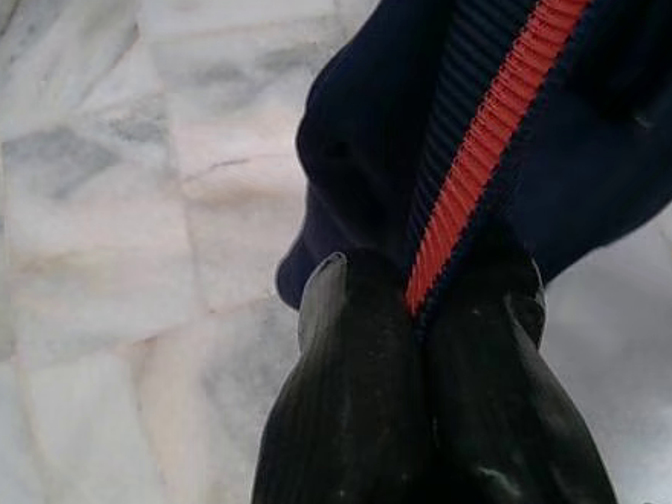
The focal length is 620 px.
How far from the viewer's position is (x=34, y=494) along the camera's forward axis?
0.794m

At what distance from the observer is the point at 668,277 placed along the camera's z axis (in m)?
0.726

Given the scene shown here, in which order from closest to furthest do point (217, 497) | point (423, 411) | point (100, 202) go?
point (423, 411) → point (217, 497) → point (100, 202)

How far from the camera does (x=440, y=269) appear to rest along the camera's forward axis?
0.071 meters

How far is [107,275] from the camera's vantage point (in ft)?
2.807

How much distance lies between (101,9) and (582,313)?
845 millimetres

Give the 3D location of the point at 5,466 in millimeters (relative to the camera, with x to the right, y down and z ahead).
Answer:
(-423, 275, 809)

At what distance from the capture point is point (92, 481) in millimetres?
787

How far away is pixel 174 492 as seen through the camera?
768 mm

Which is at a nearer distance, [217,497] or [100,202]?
[217,497]

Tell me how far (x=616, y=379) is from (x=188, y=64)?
2.381 ft

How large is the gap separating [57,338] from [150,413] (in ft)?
0.561

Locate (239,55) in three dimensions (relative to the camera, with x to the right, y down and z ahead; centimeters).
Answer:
(-14.3, -29.1, 91.3)

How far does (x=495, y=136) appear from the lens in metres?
0.067

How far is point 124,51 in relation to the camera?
37.40 inches

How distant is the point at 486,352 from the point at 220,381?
0.763m

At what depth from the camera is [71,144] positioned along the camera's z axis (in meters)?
0.922

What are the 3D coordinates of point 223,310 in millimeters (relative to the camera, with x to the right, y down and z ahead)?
(-145, 76, 815)

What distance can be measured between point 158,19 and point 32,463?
657 mm

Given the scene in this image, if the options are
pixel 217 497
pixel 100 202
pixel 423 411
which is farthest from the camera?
pixel 100 202

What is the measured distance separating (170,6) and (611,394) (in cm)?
83.1
